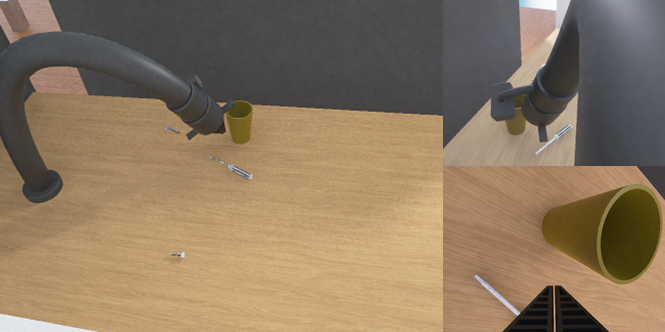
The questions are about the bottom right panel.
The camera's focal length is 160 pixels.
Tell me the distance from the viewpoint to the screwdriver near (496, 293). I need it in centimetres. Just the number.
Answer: 15.5
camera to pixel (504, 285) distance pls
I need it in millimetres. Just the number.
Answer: 168
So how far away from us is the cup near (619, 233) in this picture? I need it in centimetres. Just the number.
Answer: 15.1
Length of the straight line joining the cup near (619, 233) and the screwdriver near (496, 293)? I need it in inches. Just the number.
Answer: 5.1
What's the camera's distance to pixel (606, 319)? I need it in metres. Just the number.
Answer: 0.265
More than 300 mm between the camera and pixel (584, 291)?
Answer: No
